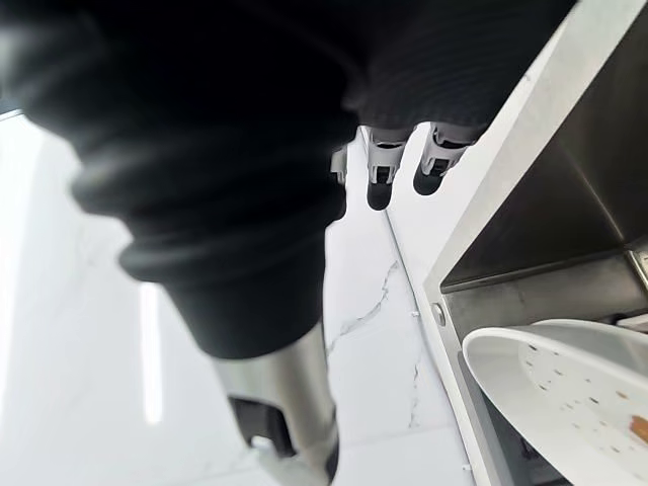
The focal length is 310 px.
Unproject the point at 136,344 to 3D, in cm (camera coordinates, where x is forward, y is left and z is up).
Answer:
(52.4, 31.0, -15.4)

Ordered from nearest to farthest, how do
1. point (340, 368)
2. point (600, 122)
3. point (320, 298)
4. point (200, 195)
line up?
point (200, 195), point (320, 298), point (600, 122), point (340, 368)

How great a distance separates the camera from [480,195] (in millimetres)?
173

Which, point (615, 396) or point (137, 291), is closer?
point (615, 396)

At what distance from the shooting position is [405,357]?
0.480 meters

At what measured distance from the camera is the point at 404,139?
112mm

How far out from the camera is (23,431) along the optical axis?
1.634 ft

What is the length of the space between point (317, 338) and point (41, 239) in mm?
782

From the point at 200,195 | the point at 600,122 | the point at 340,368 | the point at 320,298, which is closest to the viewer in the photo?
the point at 200,195

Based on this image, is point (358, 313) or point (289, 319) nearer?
point (289, 319)

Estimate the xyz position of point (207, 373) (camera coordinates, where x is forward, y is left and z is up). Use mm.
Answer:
(496, 178, -192)

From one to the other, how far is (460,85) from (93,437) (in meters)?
0.658

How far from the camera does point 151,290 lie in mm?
551

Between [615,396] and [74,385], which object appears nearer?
[615,396]

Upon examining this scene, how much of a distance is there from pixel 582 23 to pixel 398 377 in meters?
0.463

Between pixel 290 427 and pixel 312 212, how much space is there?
2.05 inches

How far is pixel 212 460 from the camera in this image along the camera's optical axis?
17.96 inches

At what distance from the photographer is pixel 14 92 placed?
0.157 feet

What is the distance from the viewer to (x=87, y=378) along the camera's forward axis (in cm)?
51.3

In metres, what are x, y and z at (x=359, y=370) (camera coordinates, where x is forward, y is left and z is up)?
(0.480, -0.068, -0.180)

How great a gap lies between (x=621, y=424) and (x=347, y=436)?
349mm

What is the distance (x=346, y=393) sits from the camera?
471mm

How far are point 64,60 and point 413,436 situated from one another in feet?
1.730
